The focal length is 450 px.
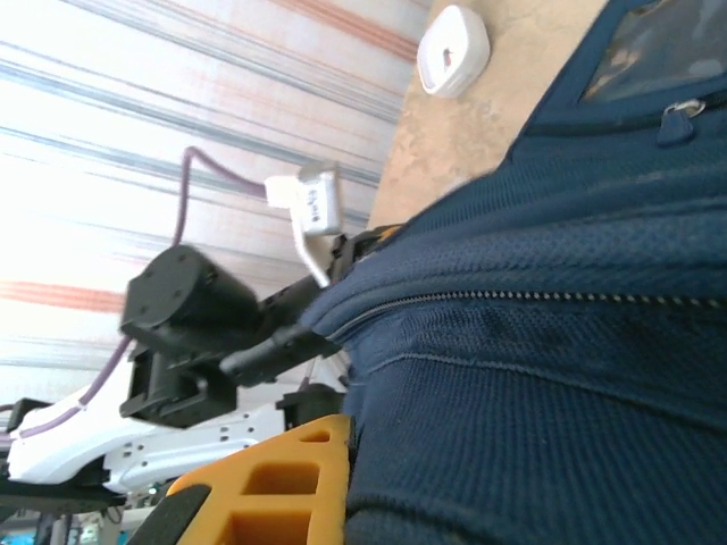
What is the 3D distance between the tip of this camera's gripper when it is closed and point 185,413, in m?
0.283

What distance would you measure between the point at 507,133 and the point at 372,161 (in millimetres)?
335

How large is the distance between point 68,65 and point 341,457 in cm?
70.1

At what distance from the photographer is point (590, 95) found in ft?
1.055

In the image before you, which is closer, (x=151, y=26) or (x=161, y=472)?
(x=161, y=472)

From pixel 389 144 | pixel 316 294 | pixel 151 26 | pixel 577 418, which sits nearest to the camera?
pixel 577 418

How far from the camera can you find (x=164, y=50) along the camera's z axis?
2.018 ft

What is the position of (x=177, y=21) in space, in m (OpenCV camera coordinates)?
(-0.252, -0.342, 0.609)

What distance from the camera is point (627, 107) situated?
29.4 cm

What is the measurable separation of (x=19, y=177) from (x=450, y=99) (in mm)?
589

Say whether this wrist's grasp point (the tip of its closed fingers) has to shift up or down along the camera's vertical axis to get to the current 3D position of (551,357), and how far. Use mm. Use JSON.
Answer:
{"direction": "up", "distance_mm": 20}

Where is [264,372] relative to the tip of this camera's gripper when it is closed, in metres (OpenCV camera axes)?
(-0.070, 0.040, 0.227)

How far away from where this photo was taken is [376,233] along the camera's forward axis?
31.5 centimetres

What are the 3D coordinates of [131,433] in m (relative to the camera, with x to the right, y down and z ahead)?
(-0.191, 0.136, 0.370)

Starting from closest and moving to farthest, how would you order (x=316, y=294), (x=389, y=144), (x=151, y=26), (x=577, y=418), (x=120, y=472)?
1. (x=577, y=418)
2. (x=316, y=294)
3. (x=120, y=472)
4. (x=151, y=26)
5. (x=389, y=144)

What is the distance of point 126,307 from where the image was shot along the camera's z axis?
0.903 feet

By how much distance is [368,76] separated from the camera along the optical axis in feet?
2.411

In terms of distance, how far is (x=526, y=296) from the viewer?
0.255 feet

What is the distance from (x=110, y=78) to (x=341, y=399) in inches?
20.63

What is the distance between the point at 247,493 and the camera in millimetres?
62

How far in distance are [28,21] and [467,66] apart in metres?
0.542

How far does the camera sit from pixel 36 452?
1.299 ft

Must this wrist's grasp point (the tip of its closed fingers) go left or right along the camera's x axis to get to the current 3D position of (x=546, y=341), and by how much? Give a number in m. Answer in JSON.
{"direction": "right", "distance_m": 0.030}

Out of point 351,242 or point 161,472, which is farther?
point 161,472

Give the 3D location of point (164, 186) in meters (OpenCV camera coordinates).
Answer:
(-0.297, -0.125, 0.673)

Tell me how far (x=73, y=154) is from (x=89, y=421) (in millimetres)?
411
